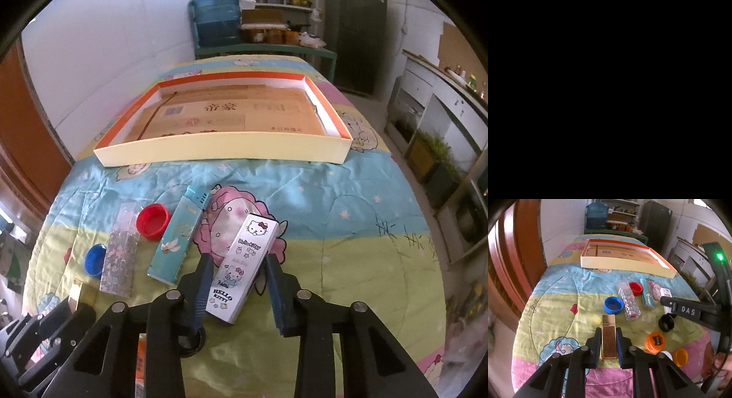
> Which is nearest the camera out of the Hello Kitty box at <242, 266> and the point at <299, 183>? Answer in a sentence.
From the camera's viewpoint, the closer of the Hello Kitty box at <242, 266> and the point at <299, 183> is the Hello Kitty box at <242, 266>.
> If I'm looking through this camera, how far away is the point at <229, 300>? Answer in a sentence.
In this image, the depth of the point at <229, 300> is roughly 10.6 centimetres.
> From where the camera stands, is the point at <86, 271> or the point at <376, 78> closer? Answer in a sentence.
The nearer to the camera, of the point at <86, 271> and the point at <376, 78>, is the point at <86, 271>.
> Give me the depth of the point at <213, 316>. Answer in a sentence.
The z-distance from the camera to the point at <213, 316> is 10.9 centimetres.
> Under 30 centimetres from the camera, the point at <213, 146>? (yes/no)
Yes
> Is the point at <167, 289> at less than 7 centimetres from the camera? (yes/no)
No
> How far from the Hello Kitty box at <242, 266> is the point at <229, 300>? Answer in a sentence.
As the crow flies, the point at <229, 300> to the Hello Kitty box at <242, 266> is 2.4 centimetres.
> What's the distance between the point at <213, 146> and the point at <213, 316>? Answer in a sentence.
The point at <213, 146> and the point at <213, 316> sit about 14.7 centimetres from each other.
